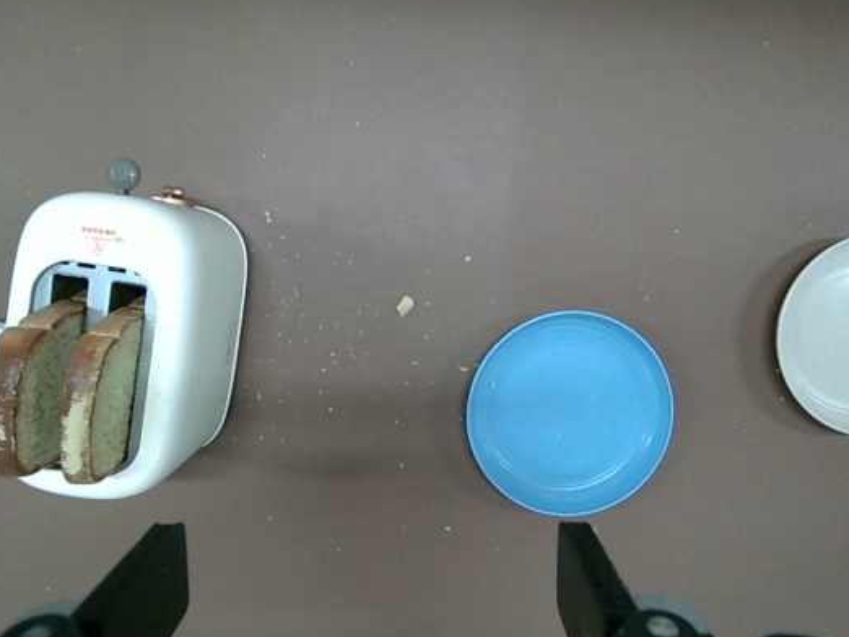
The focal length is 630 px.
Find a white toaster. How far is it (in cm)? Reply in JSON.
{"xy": [165, 249], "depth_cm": 44.2}
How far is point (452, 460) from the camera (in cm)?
61.9
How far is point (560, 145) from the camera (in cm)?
60.1
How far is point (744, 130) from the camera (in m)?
0.604
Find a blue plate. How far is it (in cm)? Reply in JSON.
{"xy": [568, 405], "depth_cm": 61.2}
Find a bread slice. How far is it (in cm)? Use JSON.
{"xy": [30, 356], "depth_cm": 38.5}
